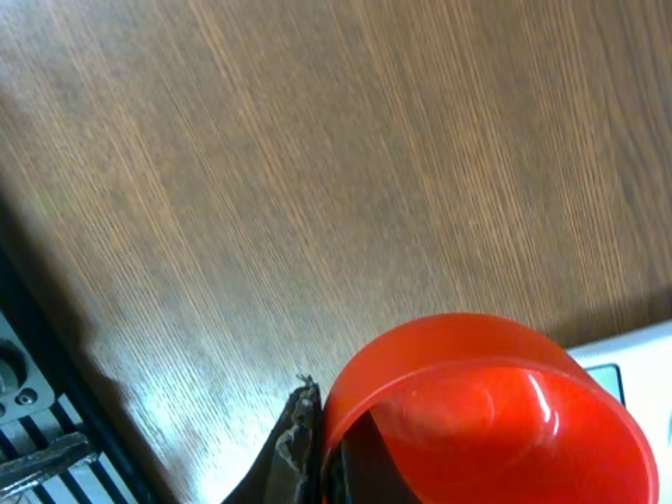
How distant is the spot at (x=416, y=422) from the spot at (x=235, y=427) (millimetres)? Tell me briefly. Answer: Between the spot at (x=235, y=427) and the spot at (x=416, y=422), the distance is 207 millimeters.
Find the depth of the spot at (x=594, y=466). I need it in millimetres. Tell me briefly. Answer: The distance between the lens and the spot at (x=594, y=466) is 92 millimeters.
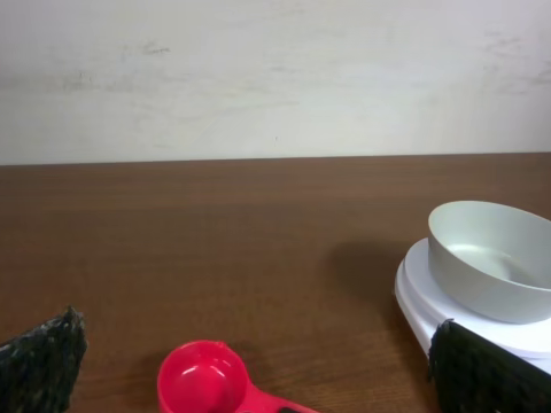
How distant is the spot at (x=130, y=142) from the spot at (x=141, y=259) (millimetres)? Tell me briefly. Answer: Between the spot at (x=141, y=259) and the spot at (x=130, y=142), the distance is 268 millimeters.
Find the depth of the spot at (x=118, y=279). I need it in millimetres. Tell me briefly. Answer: The distance between the lens and the spot at (x=118, y=279) is 356 millimeters.
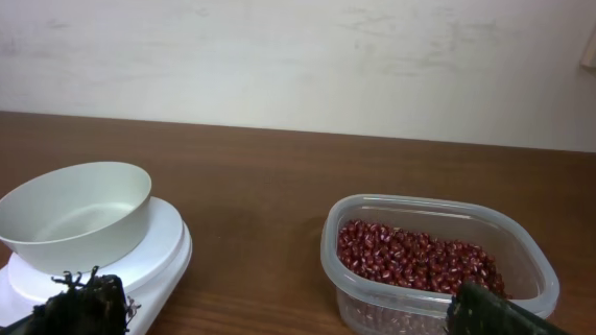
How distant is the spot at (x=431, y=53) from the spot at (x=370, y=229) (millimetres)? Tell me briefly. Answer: Between the spot at (x=370, y=229) and the spot at (x=431, y=53), the distance is 369 millimeters.
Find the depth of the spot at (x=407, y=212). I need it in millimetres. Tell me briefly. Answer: The distance between the lens and the spot at (x=407, y=212) is 306 millimeters.
